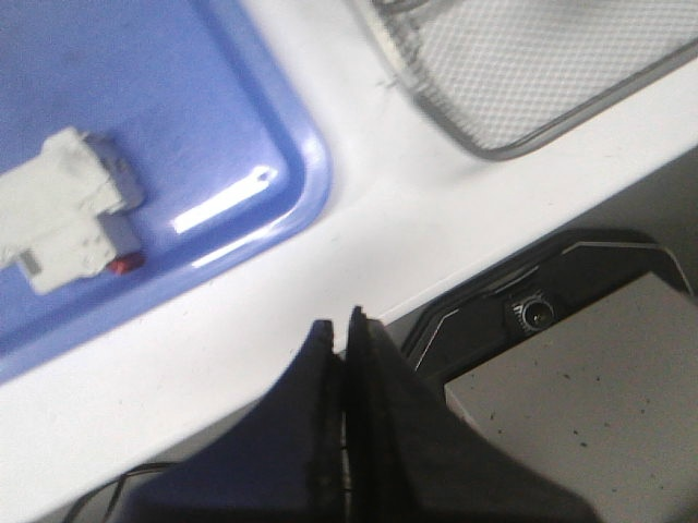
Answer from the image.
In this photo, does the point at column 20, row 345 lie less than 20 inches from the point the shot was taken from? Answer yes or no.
Yes

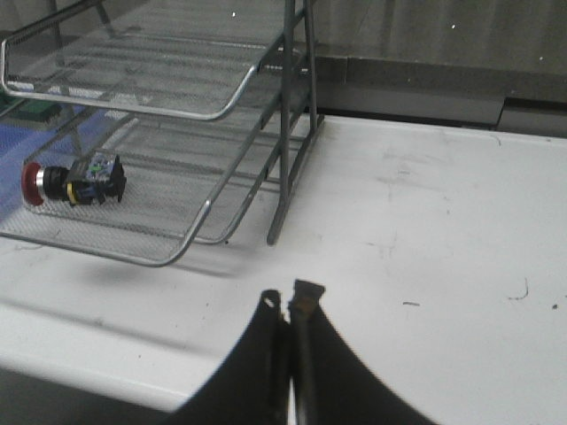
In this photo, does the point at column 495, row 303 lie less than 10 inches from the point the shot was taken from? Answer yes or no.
No

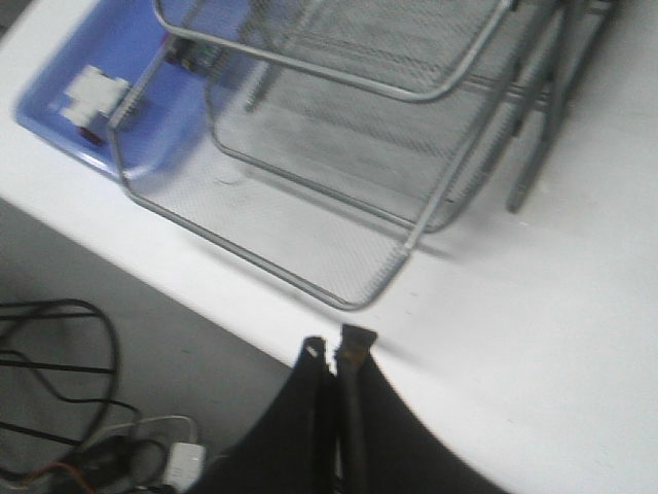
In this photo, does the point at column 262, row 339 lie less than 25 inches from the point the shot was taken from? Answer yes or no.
Yes

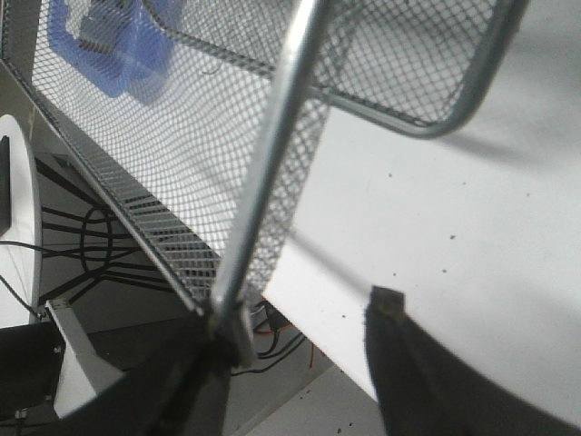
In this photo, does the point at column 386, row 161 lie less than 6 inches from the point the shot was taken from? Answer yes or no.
No

